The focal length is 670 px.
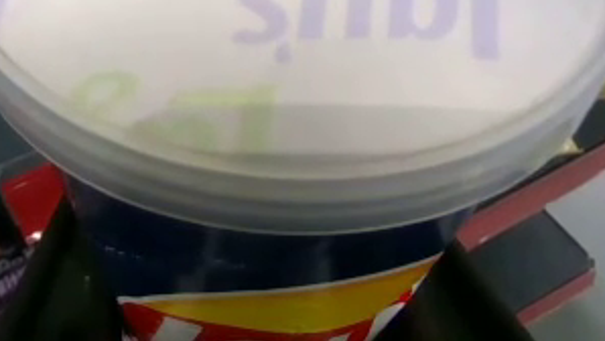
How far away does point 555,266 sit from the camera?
4.085ft

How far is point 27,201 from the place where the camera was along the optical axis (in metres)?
0.34

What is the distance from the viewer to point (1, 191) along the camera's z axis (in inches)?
13.32

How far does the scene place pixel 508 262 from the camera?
126.5 centimetres
